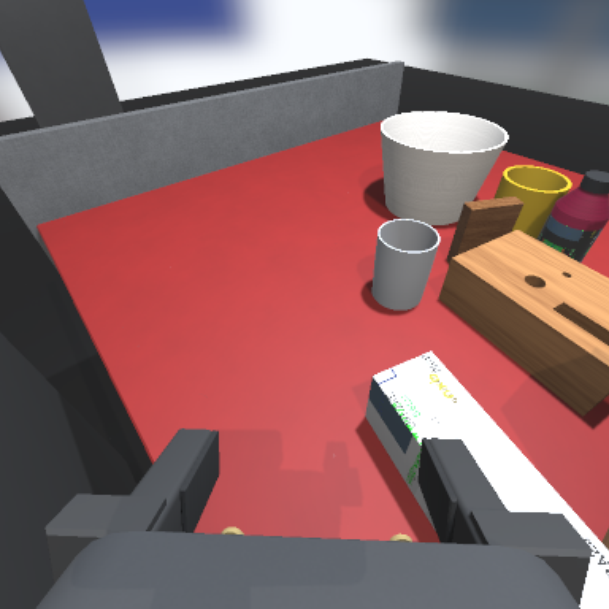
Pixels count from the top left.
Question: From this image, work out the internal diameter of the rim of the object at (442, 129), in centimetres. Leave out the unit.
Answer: 17

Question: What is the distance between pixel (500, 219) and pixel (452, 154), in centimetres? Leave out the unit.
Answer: 10

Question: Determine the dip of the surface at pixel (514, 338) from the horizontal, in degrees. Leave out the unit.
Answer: 90

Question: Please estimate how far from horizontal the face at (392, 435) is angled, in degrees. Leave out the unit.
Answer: 90

